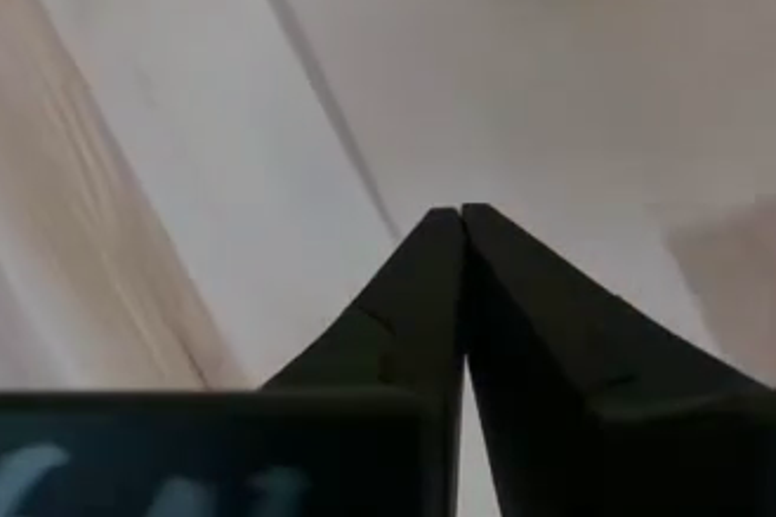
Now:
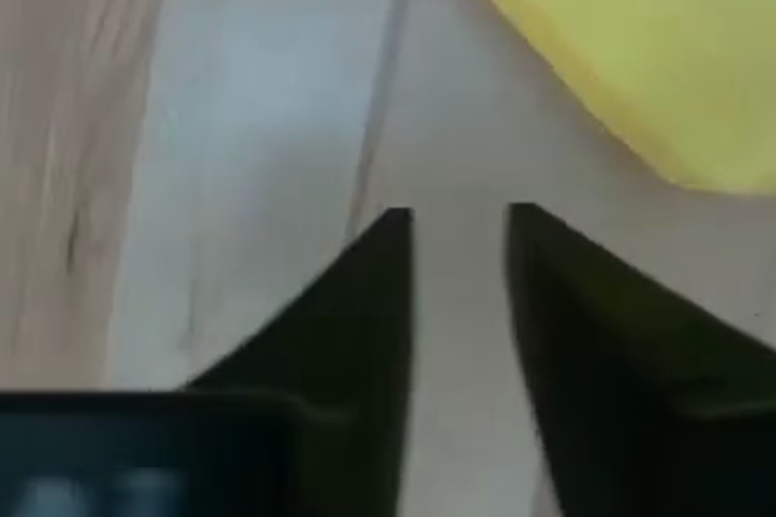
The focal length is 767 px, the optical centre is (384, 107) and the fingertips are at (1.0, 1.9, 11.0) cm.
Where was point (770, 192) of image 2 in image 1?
out of view
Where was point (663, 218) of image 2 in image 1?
[631, 17]
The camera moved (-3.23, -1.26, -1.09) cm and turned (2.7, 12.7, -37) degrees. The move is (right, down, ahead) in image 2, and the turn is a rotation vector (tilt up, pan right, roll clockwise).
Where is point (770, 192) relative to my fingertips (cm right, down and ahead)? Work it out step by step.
In image 1: out of view, so can't triangulate
Estimated depth ≈ 12.7 cm
Right of the camera = (x − centre x) × depth ÷ focal length = (770 − 384) × 12.7 ÷ 767 = 6.4 cm
Down from the camera = (y − centre y) × depth ÷ focal length = (192 − 107) × 12.7 ÷ 767 = 1.4 cm
Offset = (right, down, depth) − fingertips = (6.4, 1.4, 12.7) − (1.0, 1.9, 11.0) = (5.4, -0.5, 1.7) cm
Between the fingers? no
